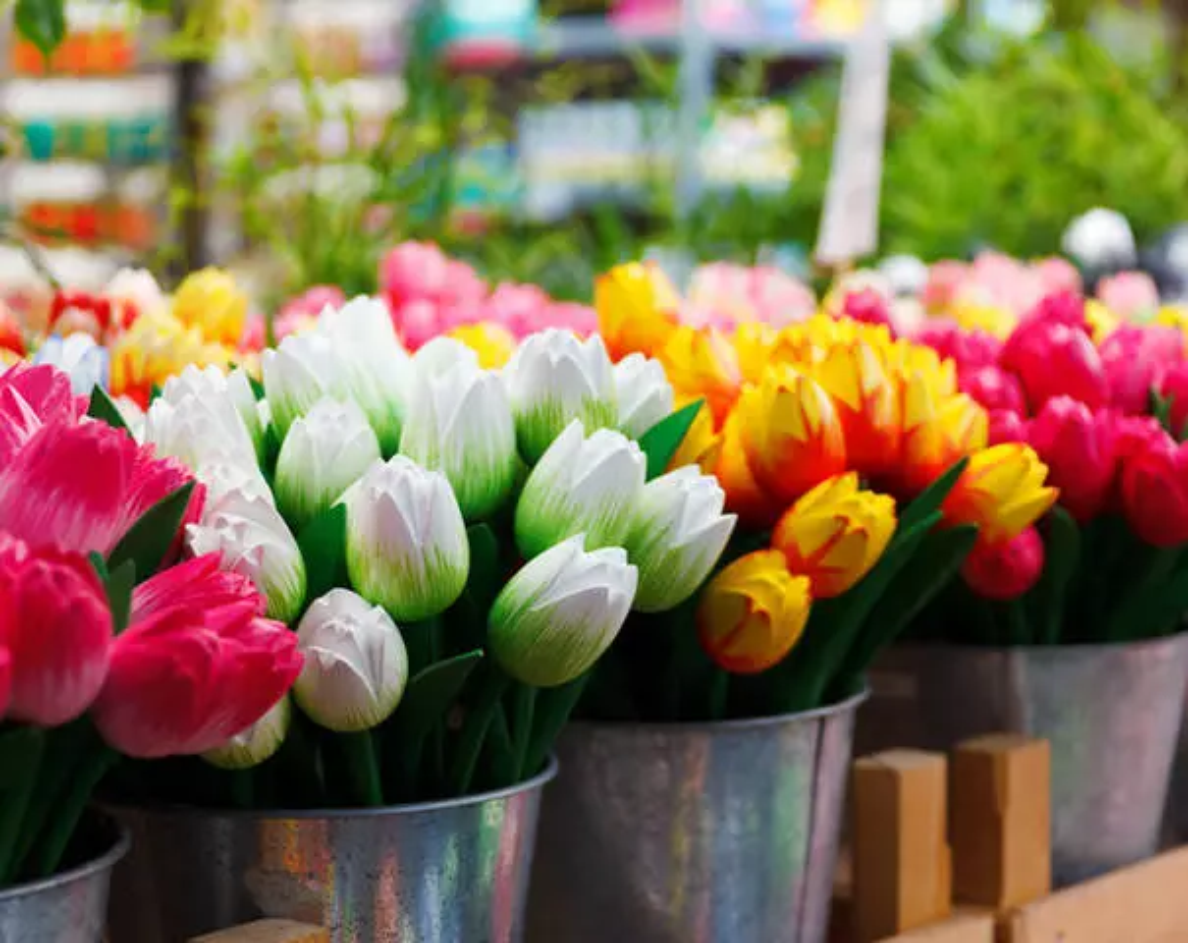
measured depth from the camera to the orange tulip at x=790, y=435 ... 1.29 m
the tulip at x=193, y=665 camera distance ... 0.99 m
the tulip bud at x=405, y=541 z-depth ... 1.12 m
